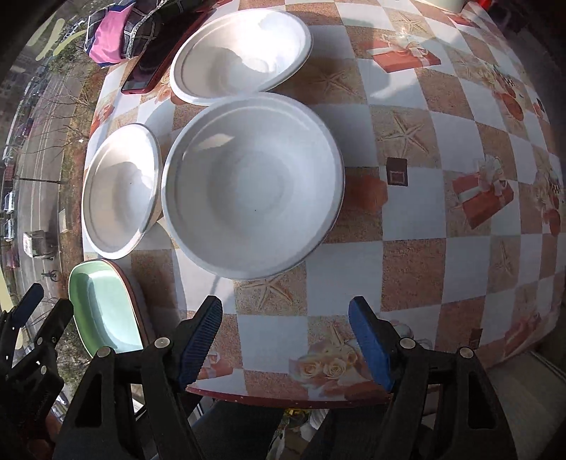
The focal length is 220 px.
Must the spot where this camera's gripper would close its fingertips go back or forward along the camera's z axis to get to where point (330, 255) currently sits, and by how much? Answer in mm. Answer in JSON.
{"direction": "forward", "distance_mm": 44}

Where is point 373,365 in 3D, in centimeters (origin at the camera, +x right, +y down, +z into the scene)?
(3.6, 5.0, 7.3)

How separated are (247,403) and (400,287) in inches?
8.10

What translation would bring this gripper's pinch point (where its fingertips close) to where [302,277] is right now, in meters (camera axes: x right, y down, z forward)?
(0.013, -0.007, 0.049)

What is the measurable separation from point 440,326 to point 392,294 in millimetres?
71

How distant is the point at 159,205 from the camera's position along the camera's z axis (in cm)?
18.0

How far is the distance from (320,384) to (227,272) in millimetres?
147

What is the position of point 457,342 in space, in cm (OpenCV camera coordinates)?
(18.5, 10.7, 16.0)

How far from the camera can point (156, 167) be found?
15.8 cm

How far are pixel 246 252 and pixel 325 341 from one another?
106 millimetres

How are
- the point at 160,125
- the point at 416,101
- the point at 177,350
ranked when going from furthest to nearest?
the point at 160,125 → the point at 416,101 → the point at 177,350

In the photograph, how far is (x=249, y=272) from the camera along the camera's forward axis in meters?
0.147

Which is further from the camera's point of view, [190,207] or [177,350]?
[190,207]

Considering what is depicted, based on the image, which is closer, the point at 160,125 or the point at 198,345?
the point at 198,345

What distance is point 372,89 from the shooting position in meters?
0.154

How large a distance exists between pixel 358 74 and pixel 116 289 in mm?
357

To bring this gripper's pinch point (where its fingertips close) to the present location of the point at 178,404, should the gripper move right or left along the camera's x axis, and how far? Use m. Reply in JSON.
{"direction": "left", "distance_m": 0.032}

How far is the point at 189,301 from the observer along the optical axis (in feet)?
0.642

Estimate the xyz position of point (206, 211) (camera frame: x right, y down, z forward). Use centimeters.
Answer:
(-6.5, -2.6, 17.4)

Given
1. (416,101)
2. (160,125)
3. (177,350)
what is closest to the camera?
(177,350)

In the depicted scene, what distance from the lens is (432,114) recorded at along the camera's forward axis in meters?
0.147

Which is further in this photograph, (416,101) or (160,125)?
(160,125)

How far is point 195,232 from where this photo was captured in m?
0.163

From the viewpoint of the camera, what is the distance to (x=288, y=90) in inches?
6.49

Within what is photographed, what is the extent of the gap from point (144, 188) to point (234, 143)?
11.1 cm

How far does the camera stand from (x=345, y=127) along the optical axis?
162 mm

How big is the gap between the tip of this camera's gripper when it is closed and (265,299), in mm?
59
